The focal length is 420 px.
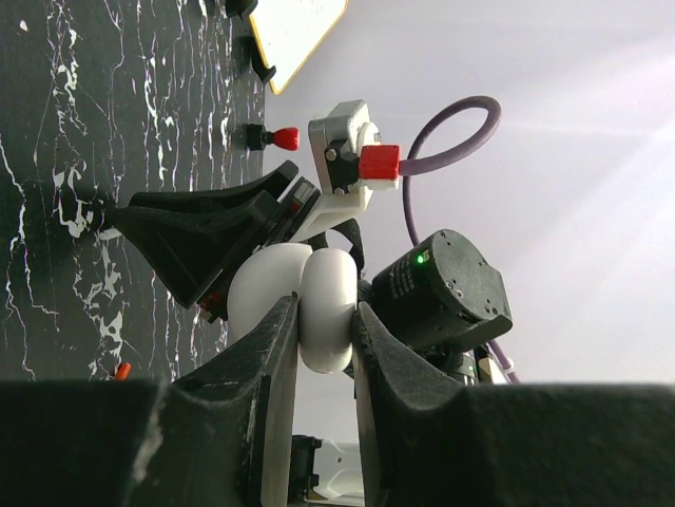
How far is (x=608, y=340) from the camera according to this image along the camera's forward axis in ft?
2.62

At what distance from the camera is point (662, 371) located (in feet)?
2.63

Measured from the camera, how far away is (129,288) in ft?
1.00

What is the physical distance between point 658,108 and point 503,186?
29.5cm

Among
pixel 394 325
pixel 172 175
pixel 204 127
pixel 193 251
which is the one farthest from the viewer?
pixel 204 127

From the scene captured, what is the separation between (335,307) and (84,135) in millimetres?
200

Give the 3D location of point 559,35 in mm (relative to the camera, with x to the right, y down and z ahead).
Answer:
(405, -389, 720)

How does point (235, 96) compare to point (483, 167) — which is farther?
point (483, 167)

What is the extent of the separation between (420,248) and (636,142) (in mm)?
741

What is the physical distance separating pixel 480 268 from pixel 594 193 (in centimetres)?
66.5

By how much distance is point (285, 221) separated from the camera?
23.5 cm

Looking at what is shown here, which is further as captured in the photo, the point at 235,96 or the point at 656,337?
the point at 656,337

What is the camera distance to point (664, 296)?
77.6 cm

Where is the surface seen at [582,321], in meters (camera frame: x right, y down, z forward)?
(0.491, 0.127, 0.795)

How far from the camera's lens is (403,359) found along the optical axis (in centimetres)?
9.4

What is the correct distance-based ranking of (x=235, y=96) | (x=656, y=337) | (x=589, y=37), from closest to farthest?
(x=235, y=96) → (x=589, y=37) → (x=656, y=337)

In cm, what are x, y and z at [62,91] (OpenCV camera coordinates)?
(-14.7, -9.0, 22.4)

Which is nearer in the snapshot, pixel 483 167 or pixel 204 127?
pixel 204 127

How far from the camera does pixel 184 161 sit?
0.39 meters

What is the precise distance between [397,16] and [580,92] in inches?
14.02

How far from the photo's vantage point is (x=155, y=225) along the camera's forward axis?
0.26 meters

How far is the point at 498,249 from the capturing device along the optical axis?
2.571 feet

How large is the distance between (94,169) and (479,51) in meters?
0.71
